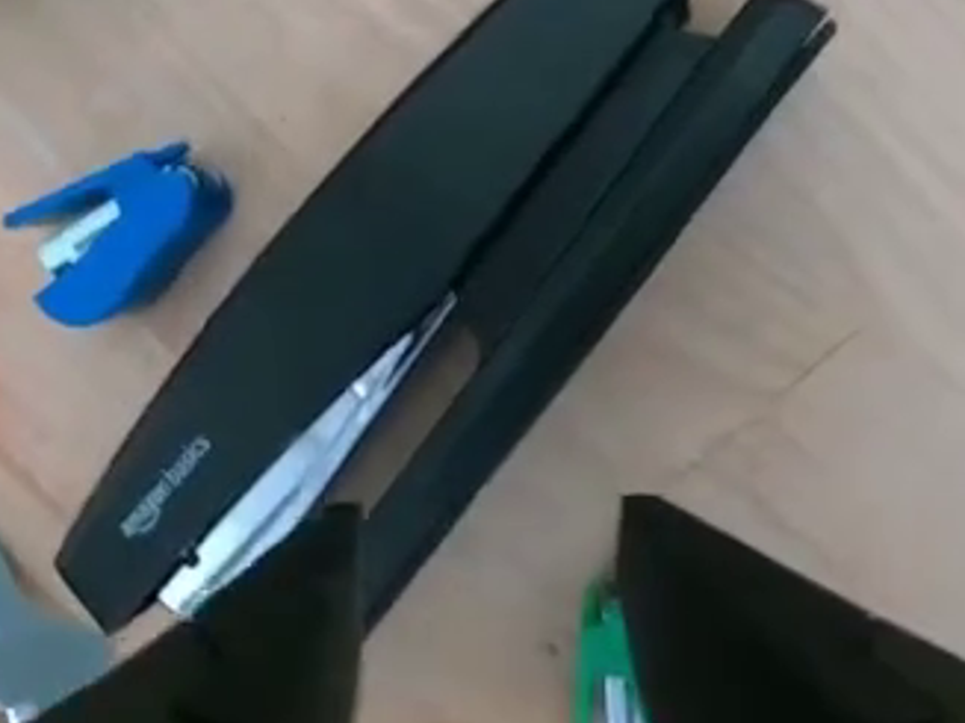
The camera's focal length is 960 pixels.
The gap from the gripper tips to the small blue staple remover @ 113,225 is around 0.099 m.
